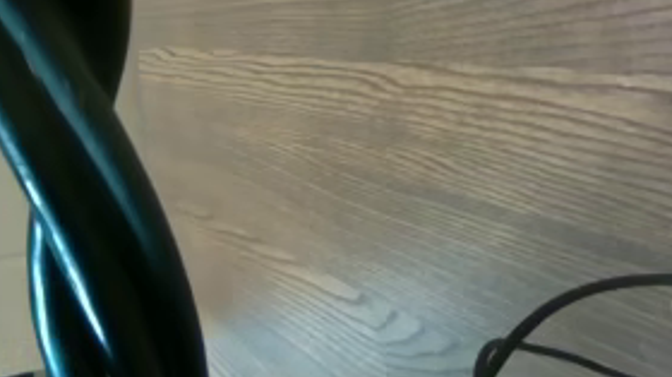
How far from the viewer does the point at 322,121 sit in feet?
1.877

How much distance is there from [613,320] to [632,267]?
2.9 centimetres

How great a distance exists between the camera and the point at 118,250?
8.0 centimetres

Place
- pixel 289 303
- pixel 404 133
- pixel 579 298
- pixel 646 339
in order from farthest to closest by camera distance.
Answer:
pixel 289 303 > pixel 404 133 > pixel 579 298 > pixel 646 339

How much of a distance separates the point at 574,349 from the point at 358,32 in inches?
9.40

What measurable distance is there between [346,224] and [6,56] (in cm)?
49.4

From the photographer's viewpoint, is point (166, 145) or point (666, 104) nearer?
point (666, 104)

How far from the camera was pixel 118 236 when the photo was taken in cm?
7.9

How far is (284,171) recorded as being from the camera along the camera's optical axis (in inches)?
25.01

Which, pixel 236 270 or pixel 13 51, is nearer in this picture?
pixel 13 51

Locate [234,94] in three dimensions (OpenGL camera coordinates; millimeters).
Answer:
(-93, 83, -697)

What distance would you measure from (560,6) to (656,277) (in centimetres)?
12.9

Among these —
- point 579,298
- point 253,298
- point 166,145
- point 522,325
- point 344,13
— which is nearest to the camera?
point 579,298

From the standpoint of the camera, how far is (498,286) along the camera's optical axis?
0.440 meters

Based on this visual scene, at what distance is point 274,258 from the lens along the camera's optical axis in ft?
2.203

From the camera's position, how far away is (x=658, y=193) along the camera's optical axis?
0.350m

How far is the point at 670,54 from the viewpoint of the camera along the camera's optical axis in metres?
0.336

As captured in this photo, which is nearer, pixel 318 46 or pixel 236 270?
pixel 318 46

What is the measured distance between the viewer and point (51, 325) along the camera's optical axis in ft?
0.266

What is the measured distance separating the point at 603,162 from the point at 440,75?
4.63 inches

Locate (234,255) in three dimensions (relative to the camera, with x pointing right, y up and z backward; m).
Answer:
(-0.100, -0.066, -0.750)

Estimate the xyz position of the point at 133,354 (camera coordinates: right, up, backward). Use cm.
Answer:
(-2.2, -1.8, -8.2)

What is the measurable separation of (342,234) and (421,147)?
0.117 m
